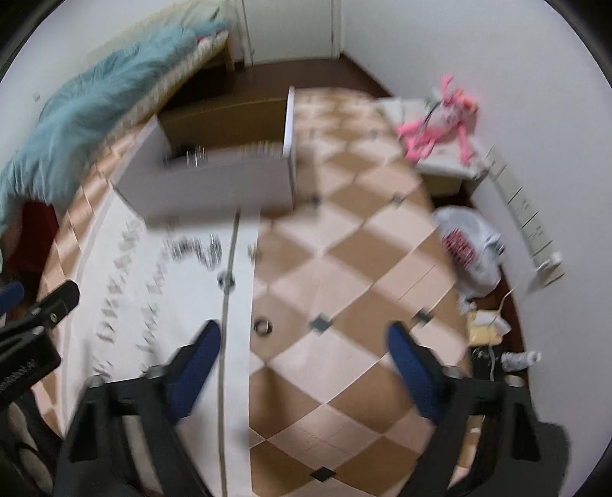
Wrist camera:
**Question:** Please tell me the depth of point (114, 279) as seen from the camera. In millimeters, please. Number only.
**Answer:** 197

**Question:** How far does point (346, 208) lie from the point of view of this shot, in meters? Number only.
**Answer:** 0.222

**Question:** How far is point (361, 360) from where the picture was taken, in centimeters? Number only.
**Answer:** 15.9

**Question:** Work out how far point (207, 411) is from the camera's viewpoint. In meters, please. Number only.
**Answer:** 0.143

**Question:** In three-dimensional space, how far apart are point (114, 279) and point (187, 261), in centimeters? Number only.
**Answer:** 10.1

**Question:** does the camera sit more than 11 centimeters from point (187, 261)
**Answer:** yes

